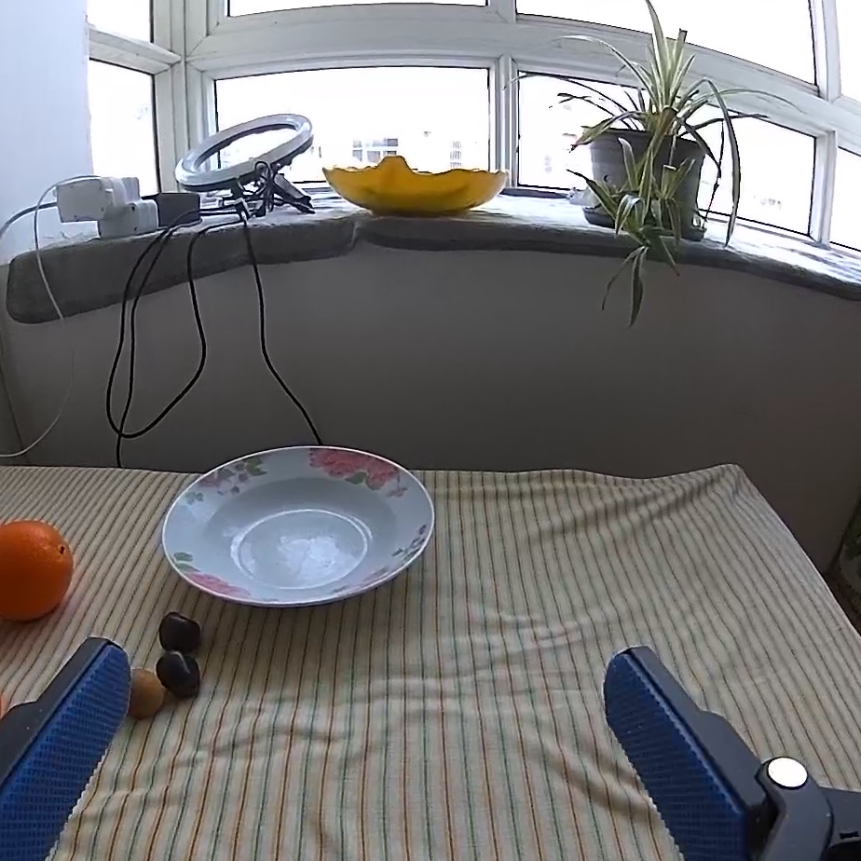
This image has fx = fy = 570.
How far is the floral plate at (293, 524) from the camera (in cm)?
38.0
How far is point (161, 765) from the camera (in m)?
0.243
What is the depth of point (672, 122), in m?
0.425
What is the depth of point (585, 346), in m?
0.552
